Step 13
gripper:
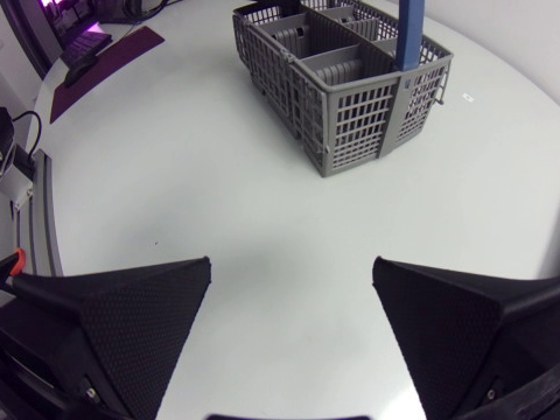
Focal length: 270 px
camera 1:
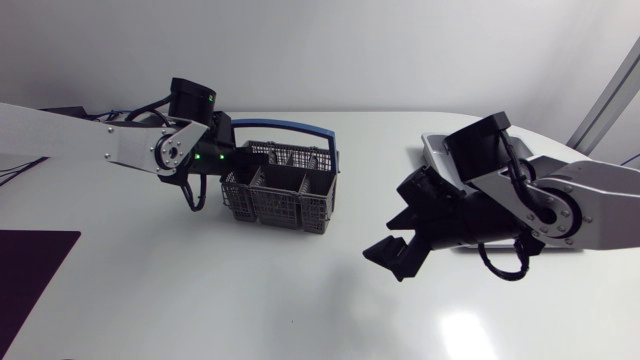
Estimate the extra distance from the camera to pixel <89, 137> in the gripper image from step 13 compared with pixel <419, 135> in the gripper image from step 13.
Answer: 8.5 cm.
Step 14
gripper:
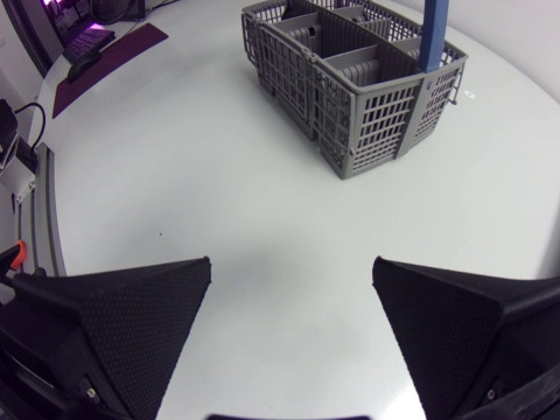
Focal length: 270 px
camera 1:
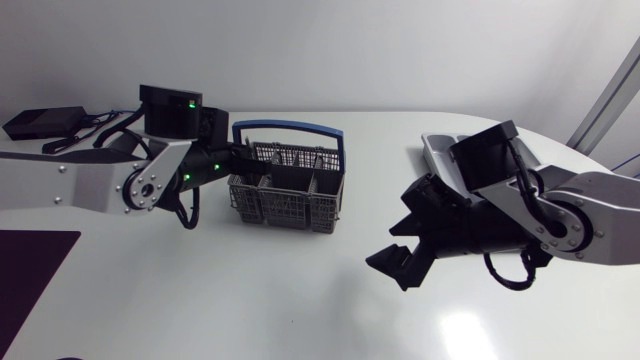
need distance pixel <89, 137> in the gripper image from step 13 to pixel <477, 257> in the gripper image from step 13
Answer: 58.3 cm.
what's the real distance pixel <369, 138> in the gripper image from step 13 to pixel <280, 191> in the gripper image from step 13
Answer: 10.3 cm.
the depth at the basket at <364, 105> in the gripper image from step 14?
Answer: 16.9 cm.
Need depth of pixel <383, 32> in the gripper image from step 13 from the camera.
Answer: 23.7 cm.
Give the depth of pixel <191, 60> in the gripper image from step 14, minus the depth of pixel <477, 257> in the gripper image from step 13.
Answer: 20.9 cm.
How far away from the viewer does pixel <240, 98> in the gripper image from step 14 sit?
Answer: 34.0 cm.
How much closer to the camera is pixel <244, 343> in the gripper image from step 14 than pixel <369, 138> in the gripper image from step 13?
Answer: 3.2 cm.
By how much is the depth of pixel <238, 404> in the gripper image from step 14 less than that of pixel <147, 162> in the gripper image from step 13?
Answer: 13.5 cm.
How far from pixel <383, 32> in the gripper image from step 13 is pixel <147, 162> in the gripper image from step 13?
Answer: 33.2 cm.
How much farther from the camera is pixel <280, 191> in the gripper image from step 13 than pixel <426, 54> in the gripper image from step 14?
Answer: 12.1 cm.
